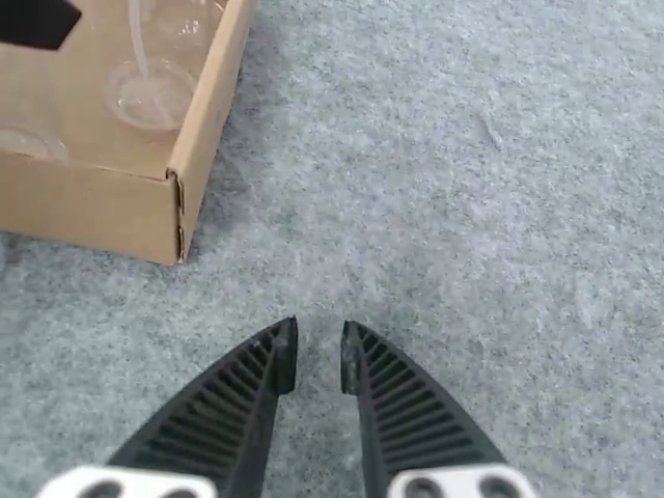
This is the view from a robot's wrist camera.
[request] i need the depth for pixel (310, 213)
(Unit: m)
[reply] Its depth is about 0.190 meters.
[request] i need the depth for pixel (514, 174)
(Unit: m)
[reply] Its depth is about 0.227 meters.
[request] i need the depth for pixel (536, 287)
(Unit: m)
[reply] Its depth is about 0.198 meters.
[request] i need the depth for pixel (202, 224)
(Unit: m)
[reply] Its depth is about 0.178 meters.
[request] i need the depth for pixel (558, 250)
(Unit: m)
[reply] Its depth is about 0.211 meters.
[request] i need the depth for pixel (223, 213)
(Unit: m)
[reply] Its depth is about 0.182 meters.
